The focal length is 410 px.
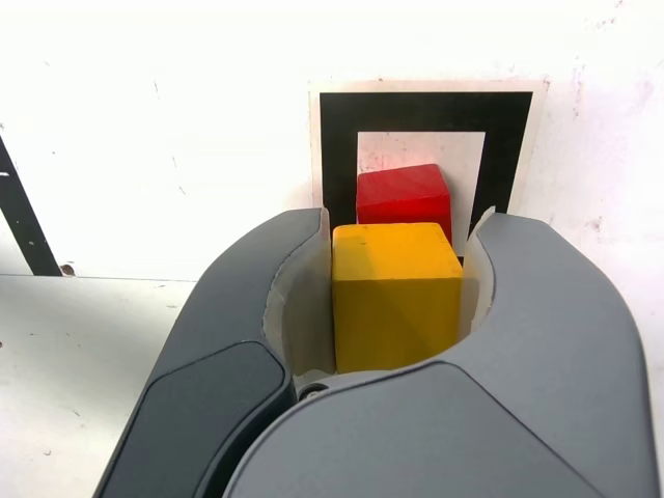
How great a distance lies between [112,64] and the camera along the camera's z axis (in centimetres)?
19.0

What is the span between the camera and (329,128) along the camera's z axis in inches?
7.81

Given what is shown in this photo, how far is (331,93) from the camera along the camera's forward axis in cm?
19.0

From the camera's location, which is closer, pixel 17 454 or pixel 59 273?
pixel 59 273

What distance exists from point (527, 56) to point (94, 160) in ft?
0.720

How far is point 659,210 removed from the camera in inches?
8.13

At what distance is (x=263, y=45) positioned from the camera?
18.2 centimetres

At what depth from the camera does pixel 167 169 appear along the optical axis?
21.5cm

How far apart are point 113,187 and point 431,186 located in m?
0.170

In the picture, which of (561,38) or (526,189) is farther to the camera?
(526,189)

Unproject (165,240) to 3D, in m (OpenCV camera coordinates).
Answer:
(-0.096, -0.006, 0.238)

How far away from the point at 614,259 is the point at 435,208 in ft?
0.418

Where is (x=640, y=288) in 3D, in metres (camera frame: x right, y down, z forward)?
(0.180, 0.023, 0.231)

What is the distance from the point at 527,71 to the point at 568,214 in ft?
0.258

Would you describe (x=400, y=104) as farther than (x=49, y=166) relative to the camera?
No

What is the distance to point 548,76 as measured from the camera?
180 millimetres

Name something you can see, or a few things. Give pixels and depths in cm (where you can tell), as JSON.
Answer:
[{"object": "thin black bar", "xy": [21, 213], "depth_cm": 23.6}, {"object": "red cube", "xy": [404, 193], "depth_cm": 17.8}, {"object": "yellow cube", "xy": [394, 292]}]

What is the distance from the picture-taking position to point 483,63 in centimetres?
17.9
